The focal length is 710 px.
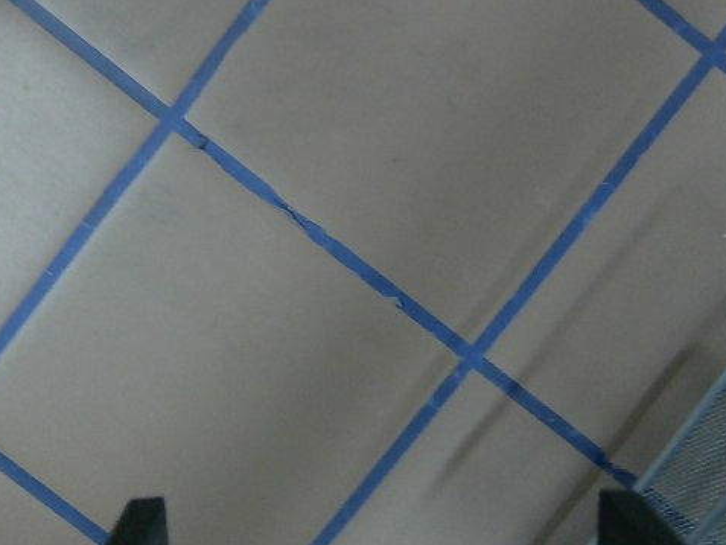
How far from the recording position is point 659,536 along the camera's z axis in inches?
4.99

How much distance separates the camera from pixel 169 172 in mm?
434

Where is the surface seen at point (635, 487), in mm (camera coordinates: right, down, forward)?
(169, 134, 452)

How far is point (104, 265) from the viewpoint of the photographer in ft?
1.435

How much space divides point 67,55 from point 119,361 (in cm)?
19.3

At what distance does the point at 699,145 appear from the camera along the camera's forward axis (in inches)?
17.61

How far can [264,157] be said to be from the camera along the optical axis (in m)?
0.436

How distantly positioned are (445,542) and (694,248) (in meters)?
0.244

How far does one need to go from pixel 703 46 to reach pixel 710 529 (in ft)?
0.987

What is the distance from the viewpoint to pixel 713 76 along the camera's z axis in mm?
444

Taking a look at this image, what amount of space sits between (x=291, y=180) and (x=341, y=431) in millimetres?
162

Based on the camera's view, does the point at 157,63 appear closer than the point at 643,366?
Yes

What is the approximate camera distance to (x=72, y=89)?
0.427 meters

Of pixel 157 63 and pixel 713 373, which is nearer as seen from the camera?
pixel 157 63

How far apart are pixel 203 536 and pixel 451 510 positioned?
0.160m

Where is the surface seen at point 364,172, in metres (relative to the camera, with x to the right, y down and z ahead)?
(0.001, -0.062, 0.440)

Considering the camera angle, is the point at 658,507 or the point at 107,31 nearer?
the point at 107,31

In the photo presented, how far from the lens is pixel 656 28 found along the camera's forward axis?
1.443 ft

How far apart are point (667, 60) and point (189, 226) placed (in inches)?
12.30

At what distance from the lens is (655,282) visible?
1.489 feet

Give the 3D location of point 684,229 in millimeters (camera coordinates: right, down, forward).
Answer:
(200, -27, 452)
